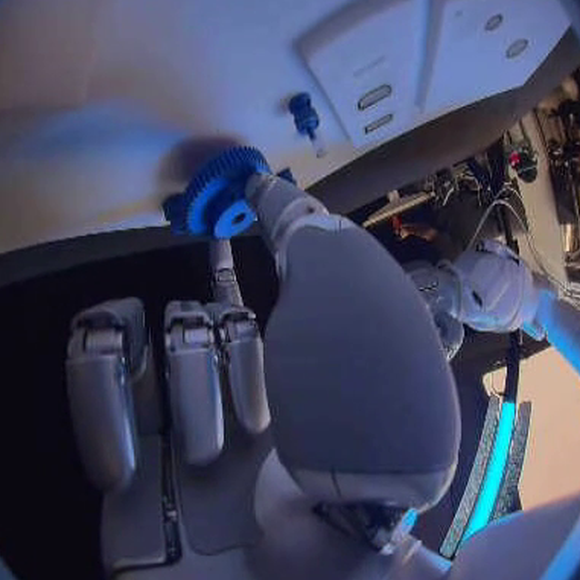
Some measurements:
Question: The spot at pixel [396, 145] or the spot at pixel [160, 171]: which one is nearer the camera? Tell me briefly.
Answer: Pretty sure it's the spot at pixel [160, 171].

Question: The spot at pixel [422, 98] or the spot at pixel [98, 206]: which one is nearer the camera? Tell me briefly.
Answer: Pretty sure it's the spot at pixel [98, 206].

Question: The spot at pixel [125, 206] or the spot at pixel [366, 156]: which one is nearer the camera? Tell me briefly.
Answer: Pretty sure it's the spot at pixel [125, 206].

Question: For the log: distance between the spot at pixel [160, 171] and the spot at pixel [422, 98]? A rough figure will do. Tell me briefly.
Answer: About 19cm.

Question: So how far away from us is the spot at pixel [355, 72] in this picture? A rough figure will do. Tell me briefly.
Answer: Somewhere near 8cm.

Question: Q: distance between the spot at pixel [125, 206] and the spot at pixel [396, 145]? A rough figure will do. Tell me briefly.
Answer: Roughly 29cm in a straight line.

